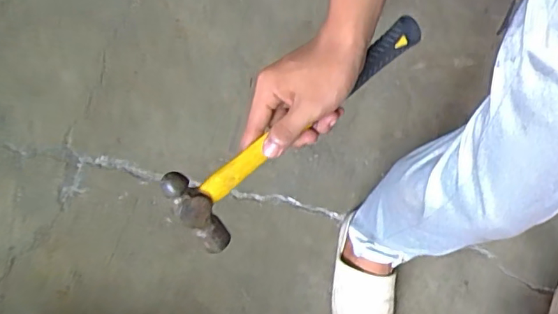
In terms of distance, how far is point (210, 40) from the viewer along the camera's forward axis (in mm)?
1209

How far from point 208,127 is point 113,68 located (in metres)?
0.246

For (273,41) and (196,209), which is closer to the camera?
(196,209)

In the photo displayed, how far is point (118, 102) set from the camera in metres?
1.074

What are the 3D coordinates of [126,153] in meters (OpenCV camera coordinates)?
(-0.310, -0.007, 1.031)

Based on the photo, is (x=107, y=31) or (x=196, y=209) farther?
(x=107, y=31)

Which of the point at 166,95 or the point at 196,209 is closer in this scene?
the point at 196,209

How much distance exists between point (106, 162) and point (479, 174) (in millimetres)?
740

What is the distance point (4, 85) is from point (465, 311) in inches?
40.69

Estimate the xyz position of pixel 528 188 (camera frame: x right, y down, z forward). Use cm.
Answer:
(23.6, 3.0, 48.6)

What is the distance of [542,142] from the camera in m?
0.448

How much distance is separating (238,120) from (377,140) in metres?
0.309

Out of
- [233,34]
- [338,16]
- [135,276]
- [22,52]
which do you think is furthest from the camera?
[233,34]

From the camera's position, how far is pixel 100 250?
0.923m

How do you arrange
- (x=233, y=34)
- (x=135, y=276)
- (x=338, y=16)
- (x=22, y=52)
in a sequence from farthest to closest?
(x=233, y=34)
(x=22, y=52)
(x=135, y=276)
(x=338, y=16)

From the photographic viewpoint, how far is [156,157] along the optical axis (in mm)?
1036

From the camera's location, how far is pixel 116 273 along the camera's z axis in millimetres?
915

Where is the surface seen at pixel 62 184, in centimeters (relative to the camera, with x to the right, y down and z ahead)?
(-42.0, 5.3, 98.3)

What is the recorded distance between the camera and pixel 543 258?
1.015m

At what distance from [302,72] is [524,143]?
0.210m

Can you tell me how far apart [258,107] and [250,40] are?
31.23 inches

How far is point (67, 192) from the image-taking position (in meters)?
0.972

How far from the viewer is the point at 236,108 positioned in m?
1.142
